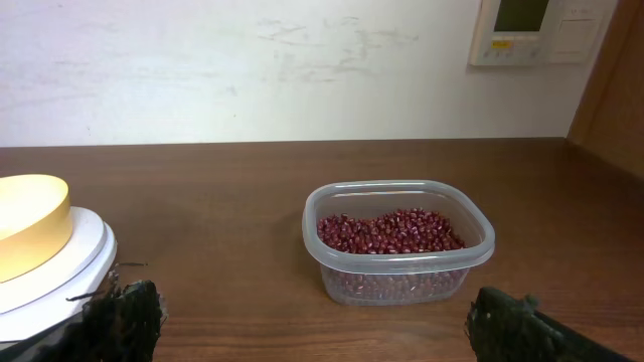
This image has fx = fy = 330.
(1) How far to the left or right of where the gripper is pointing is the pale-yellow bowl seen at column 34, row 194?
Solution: About 11.4 in to the left.
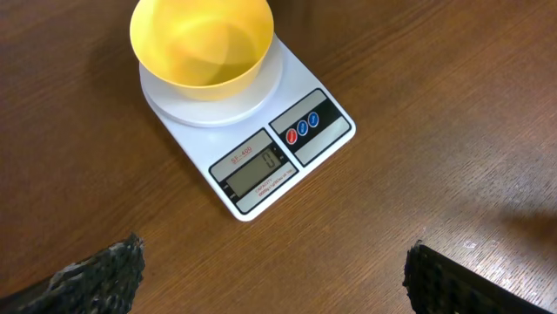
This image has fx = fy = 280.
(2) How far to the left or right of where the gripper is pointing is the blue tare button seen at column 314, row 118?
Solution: About 1.4 in to the right.
